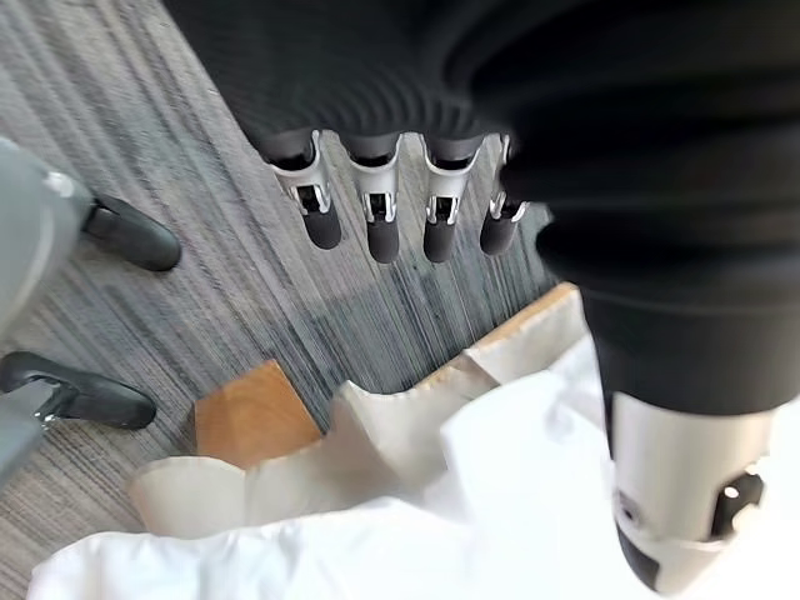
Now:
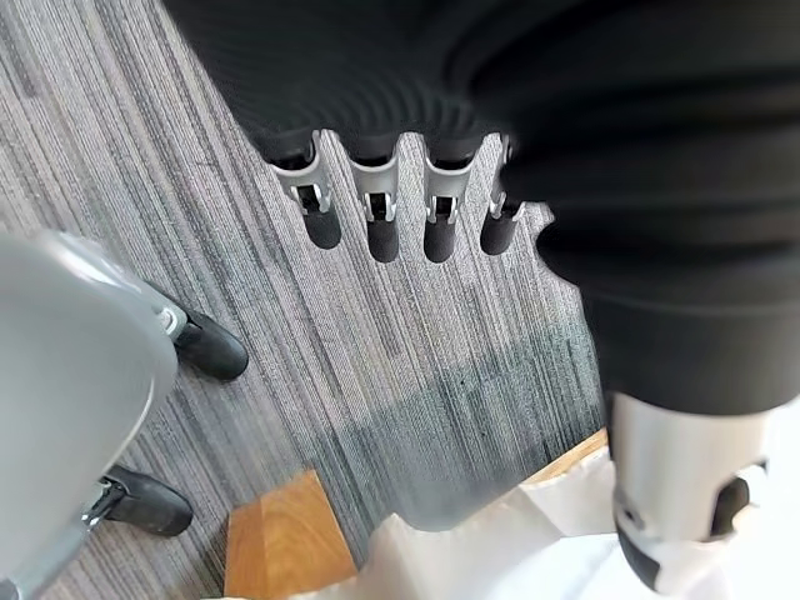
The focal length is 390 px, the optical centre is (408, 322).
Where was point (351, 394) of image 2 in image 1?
[302, 284]
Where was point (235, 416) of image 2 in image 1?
[180, 311]
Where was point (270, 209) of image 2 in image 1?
[176, 69]
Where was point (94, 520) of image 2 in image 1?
[49, 417]
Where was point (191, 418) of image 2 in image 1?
[133, 315]
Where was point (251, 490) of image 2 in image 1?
[213, 381]
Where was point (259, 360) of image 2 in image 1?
[194, 250]
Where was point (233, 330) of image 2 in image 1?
[156, 216]
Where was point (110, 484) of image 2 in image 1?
[59, 384]
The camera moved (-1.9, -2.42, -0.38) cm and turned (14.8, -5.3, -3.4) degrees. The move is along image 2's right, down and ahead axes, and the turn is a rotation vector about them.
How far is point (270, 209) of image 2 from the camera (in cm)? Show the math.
In image 1: (176, 69)
Lens distortion: small
Corrected for the turn = (176, 69) rotated by (-14.8, 5.3, 3.4) degrees = (256, 192)
Parallax in y = 192 - 209 = -17 px
Pixels from centre = 192 - 322 = -130 px
Depth = (focal length * move down - pixels from centre * move ahead) / parallax = (390 * (-2.42) - (-130) * (-0.38)) / (-17) = (-943.8 - 49.4) / (-17) = -993.2 / (-17) = 58.4 cm
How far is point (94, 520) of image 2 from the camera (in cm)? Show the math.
In image 1: (49, 417)
Lens distortion: small
Corrected for the turn = (49, 417) rotated by (-14.8, 5.3, 3.4) degrees = (75, 499)
Parallax in y = 499 - 520 = -21 px
Pixels from centre = 499 - 322 = 177 px
Depth = (focal length * move down - pixels from centre * move ahead) / parallax = (390 * (-2.42) - 177 * (-0.38)) / (-21) = (-943.8 - (-67.26)) / (-21) = -876.54 / (-21) = 41.7 cm
